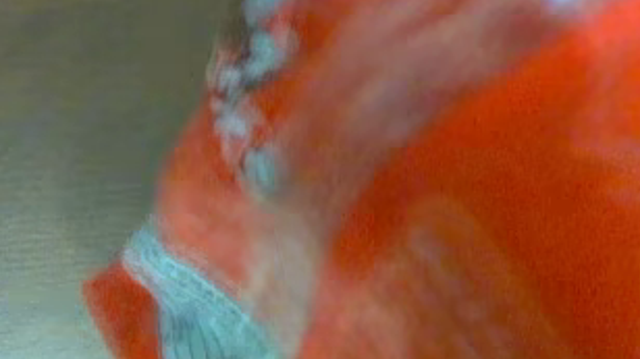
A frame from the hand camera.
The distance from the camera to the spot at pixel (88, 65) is 175 millimetres.
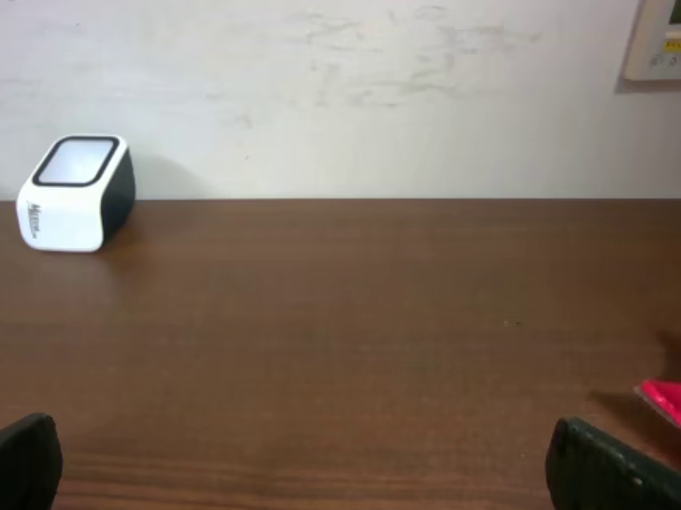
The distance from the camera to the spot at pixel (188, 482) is 272 millimetres.
